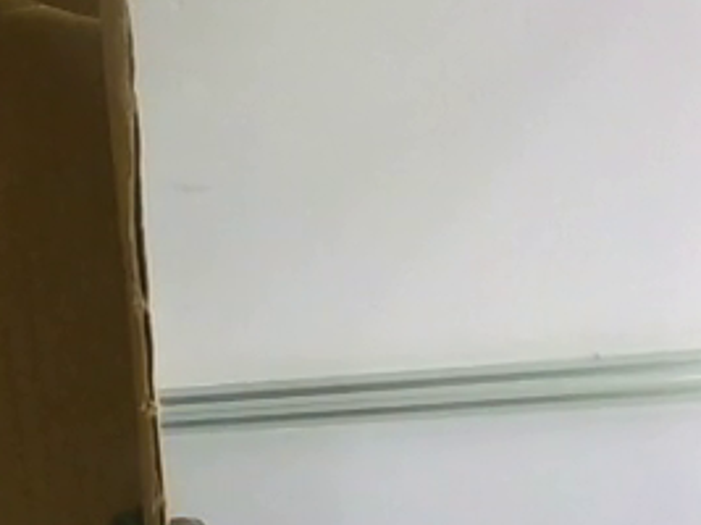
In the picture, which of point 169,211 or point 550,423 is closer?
point 169,211

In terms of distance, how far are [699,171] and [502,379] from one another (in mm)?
215

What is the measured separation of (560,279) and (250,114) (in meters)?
0.267

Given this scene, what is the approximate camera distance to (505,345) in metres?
0.842

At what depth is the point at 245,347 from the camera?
2.748ft

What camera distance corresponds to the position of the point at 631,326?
83.3cm

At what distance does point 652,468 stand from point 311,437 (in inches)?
10.11

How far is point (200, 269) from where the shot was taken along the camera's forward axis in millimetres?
784

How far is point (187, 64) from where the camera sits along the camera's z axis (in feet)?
2.220

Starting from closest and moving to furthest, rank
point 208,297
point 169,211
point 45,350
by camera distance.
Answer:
point 45,350, point 169,211, point 208,297

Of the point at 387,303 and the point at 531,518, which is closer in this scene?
the point at 531,518

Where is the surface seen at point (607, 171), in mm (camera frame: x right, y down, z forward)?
(169, -58, 742)

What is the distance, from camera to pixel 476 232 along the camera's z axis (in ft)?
2.529

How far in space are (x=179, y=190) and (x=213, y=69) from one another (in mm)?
99

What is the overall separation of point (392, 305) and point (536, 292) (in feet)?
0.351

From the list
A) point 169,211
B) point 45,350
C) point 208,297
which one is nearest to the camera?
point 45,350

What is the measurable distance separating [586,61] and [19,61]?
58.7 centimetres

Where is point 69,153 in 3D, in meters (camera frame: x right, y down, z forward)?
(-0.039, -0.015, 0.141)

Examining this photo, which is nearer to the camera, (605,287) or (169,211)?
(169,211)

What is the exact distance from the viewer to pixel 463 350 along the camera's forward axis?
2.773 ft

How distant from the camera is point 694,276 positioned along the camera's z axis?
31.66 inches

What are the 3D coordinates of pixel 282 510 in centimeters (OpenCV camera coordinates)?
(-5.2, 19.0, 77.8)

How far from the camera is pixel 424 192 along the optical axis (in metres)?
0.747
